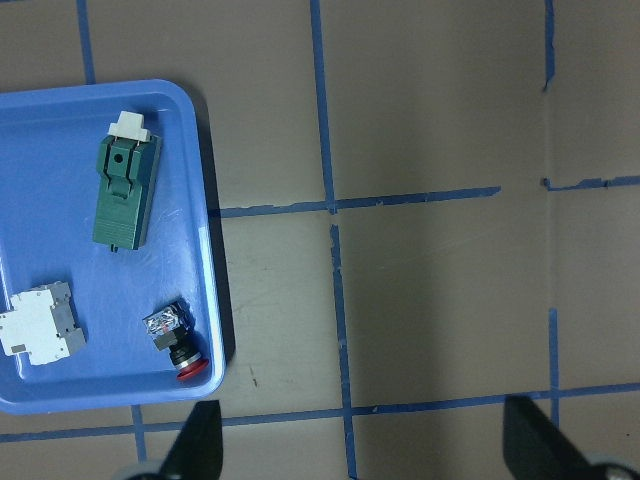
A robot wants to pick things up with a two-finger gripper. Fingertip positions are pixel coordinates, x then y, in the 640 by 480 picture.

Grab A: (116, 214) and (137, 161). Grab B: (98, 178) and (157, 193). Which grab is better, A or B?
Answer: B

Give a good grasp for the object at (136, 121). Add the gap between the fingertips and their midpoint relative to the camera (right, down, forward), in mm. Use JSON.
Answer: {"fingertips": [[96, 176], [159, 191]], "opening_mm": 66, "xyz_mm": [-202, -60, 480]}

